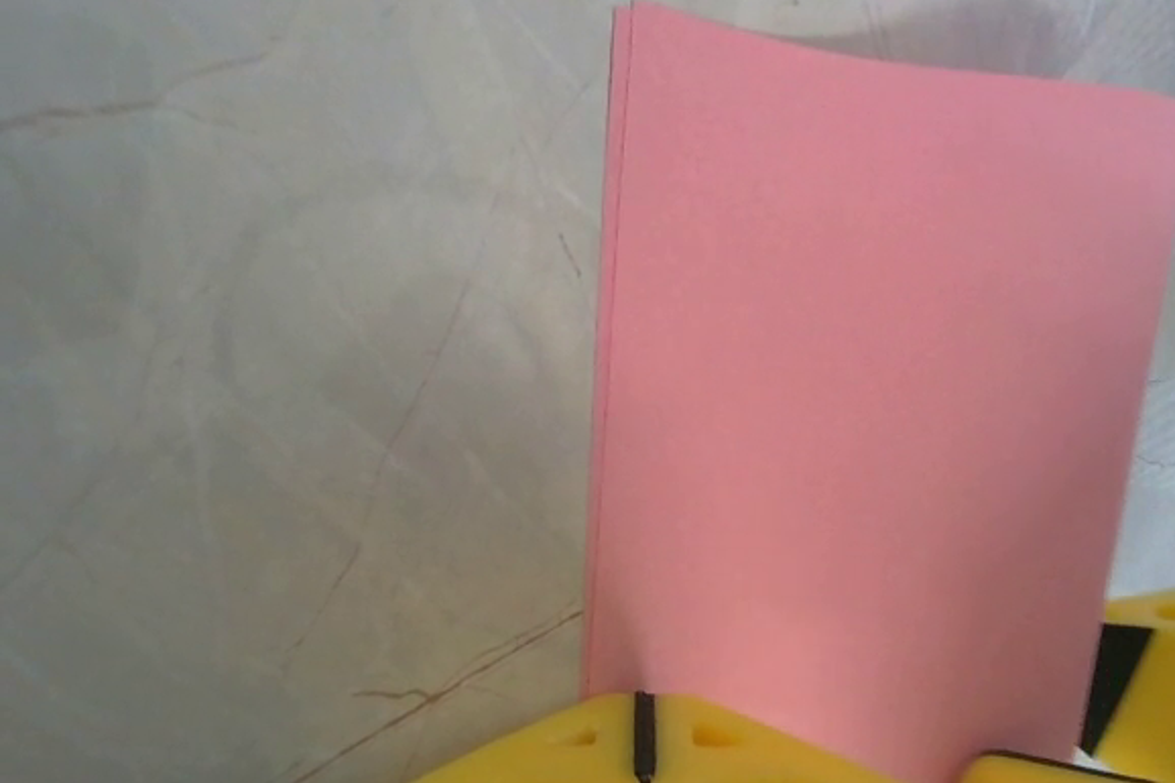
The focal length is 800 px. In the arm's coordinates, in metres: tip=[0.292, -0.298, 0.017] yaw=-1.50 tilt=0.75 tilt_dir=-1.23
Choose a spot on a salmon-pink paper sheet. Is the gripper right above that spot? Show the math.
Salmon-pink paper sheet: at (883, 279)
Where the gripper would land: (631, 728)
Error right in the image ≈ 0.033 m
Error up in the image ≈ 0.051 m
Image right, in the arm's axes = (cos(yaw), sin(yaw)) = (cos(-1.50), sin(-1.50)) = (0.071, -0.997)
Image up, in the arm's axes = (-sin(yaw), cos(yaw)) = (0.997, 0.071)
Move = error right × image right + error up × image up = 0.033 × (0.071, -0.997) + 0.051 × (0.997, 0.071) = (0.053, -0.029) m
Target = tip + move = (0.292, -0.298) + (0.053, -0.029) = (0.345, -0.327) m
Length of the move = √(0.053² + (-0.029)²) = 0.060 m
Lined up (within 0.02 m)? 0.060 ≥ 0.02, so no
